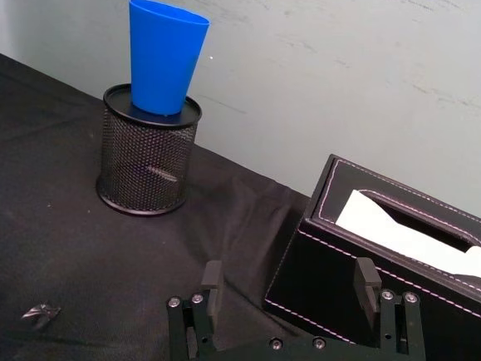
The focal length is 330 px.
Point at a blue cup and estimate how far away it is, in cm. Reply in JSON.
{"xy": [164, 55], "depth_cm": 24.7}
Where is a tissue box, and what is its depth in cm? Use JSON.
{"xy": [432, 321], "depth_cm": 21.0}
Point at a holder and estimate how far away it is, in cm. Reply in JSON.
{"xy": [150, 157], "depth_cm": 27.1}
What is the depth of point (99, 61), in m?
0.796
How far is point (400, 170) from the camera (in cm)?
67.1
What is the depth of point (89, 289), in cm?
22.6
